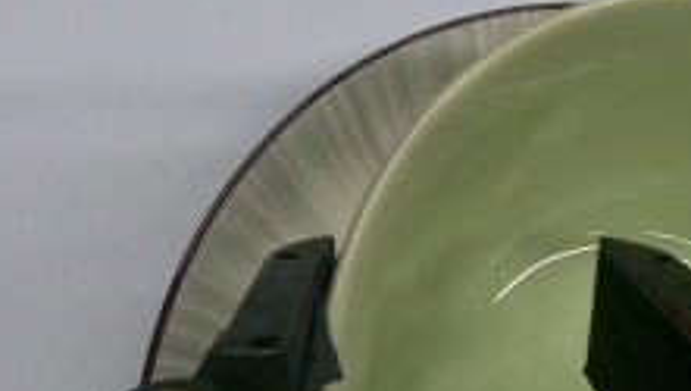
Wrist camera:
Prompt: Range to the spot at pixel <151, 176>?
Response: around 16.6 centimeters

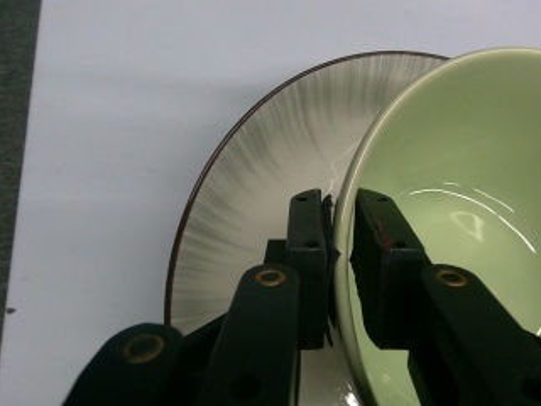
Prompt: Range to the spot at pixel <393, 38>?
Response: around 17.5 centimeters

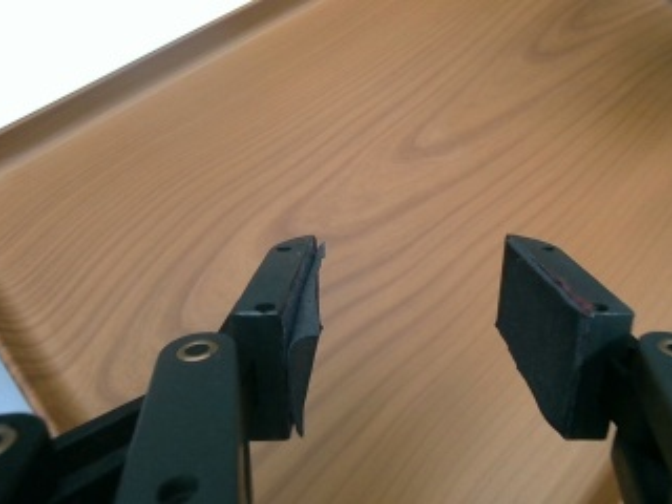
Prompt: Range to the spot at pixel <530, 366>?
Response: around 8.9 centimeters

